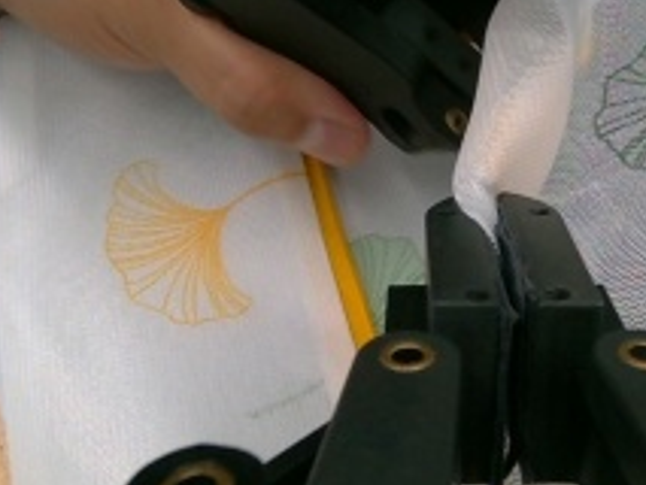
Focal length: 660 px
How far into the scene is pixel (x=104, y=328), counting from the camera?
0.183 metres

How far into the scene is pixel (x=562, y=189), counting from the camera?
0.178 metres

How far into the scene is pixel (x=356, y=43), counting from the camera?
0.133 metres

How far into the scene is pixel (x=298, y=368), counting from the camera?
0.174 metres

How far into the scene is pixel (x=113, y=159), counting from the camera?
0.209 metres

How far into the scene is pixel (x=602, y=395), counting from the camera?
0.063 metres

